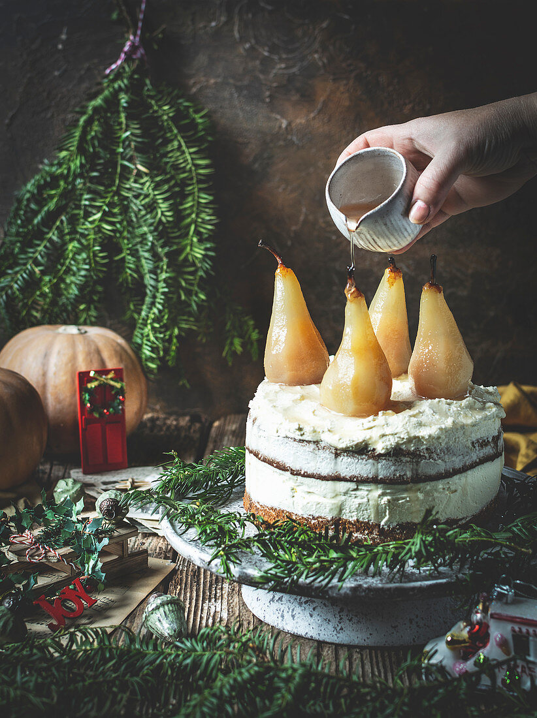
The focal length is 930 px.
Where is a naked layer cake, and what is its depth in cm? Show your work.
Pixel: (373, 459)
Opposite edges: (245, 461), (502, 459)
Size in the image = sqrt((502 - 245)**2 + (461 - 459)**2) = 257 px
Actual size ~ 16.6 cm
Depth = focal length * actual size / size in the image = 930 * 16.6 / 257 = 60.1 cm
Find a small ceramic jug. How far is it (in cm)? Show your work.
Pixel: (377, 194)
Opposite edges: (364, 149), (385, 251)
Size in the image = sqrt((385 - 364)**2 + (251 - 149)**2) = 104 px
Actual size ~ 7.2 cm
Depth = focal length * actual size / size in the image = 930 * 7.2 / 104 = 64.4 cm
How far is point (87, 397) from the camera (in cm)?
85.1
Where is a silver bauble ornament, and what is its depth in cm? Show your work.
Pixel: (165, 617)
Opposite edges: (153, 594), (177, 639)
Size in the image = sqrt((177 - 153)**2 + (639 - 594)**2) = 51 px
Actual size ~ 3.3 cm
Depth = focal length * actual size / size in the image = 930 * 3.3 / 51 = 60.2 cm
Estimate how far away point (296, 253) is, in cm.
104.6
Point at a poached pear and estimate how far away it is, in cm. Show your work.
Pixel: (292, 334)
Opposite edges: (266, 245), (300, 384)
Size in the image = sqrt((300 - 266)**2 + (384 - 245)**2) = 143 px
Actual size ~ 10.4 cm
Depth = focal length * actual size / size in the image = 930 * 10.4 / 143 = 67.6 cm
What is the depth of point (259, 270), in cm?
105.7
